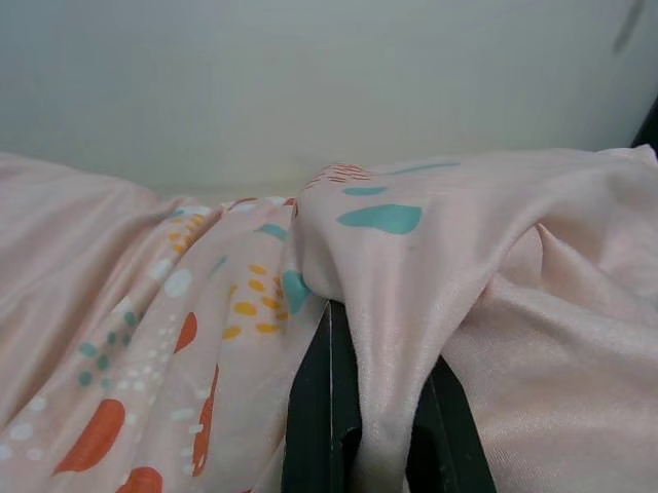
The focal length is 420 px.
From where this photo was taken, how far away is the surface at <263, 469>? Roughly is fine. 9 cm, roughly.
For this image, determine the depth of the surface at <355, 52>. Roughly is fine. About 89 cm.
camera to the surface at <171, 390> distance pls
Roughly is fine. Roughly 14 cm.
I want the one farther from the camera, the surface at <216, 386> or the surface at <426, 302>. The surface at <216, 386> is the more distant one.
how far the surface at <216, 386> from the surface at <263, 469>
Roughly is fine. Best guess: 4 cm.
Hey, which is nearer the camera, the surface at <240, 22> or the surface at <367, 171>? The surface at <367, 171> is closest.
